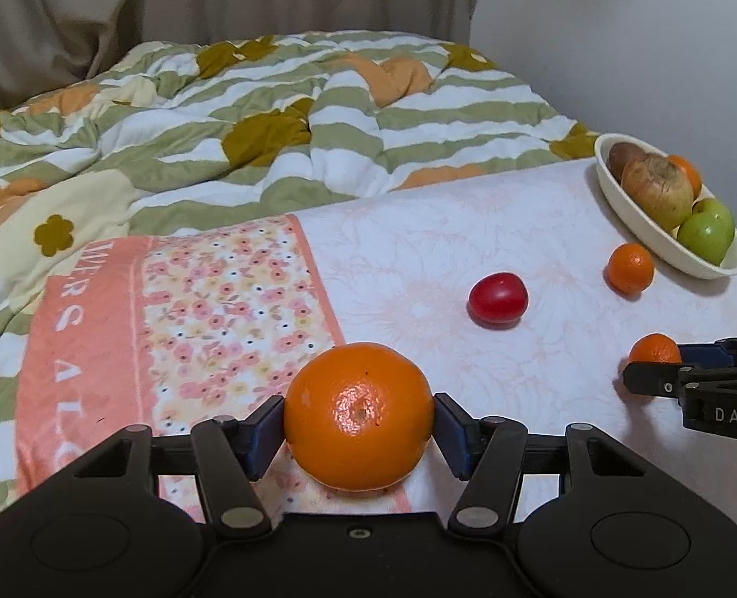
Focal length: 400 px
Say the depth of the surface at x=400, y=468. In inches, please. about 5.1 in
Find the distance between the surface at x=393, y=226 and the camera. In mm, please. about 266 mm
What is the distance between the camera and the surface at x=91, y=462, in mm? about 71 mm
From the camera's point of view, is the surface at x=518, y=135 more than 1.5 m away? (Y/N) N
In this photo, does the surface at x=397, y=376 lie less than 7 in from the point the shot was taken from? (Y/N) Y
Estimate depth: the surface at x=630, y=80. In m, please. about 0.711 m
